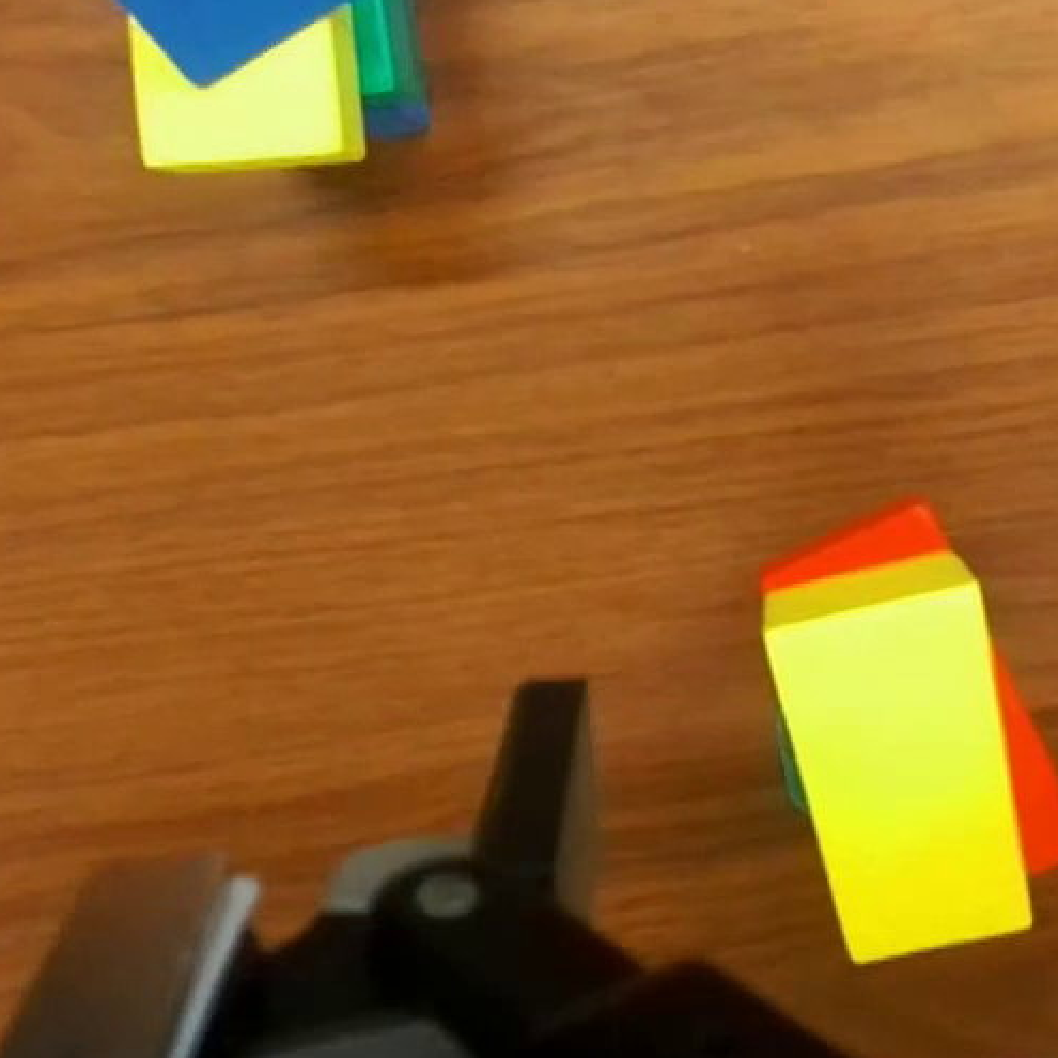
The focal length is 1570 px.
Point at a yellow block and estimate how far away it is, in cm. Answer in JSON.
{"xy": [907, 766], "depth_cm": 23.9}
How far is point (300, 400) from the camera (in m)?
0.308
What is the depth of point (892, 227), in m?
0.299
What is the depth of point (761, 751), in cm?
32.1
